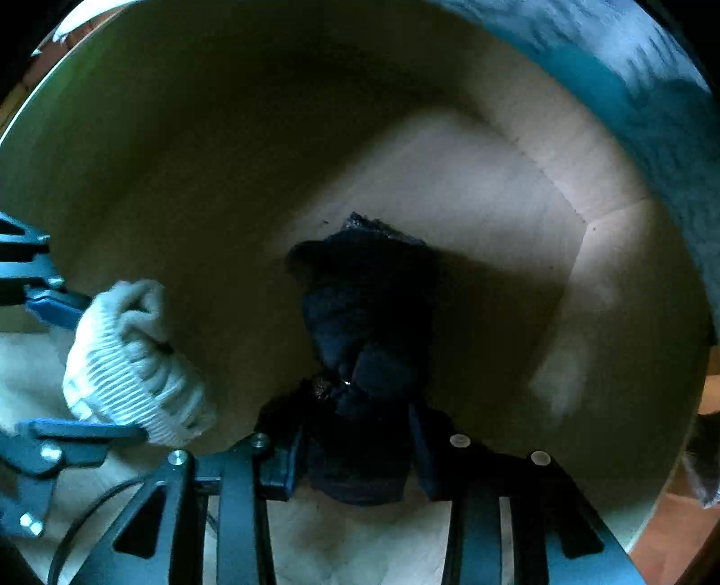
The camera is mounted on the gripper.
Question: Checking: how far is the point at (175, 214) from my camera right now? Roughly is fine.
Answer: 13 centimeters.

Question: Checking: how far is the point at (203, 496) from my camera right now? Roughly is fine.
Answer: 6 centimeters.

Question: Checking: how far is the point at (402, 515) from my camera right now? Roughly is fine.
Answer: 12 centimeters.

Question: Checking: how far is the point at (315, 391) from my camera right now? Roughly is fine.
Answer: 11 centimeters.

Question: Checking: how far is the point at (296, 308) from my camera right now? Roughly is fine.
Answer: 13 centimeters.

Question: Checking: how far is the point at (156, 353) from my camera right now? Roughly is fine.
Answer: 10 centimeters.

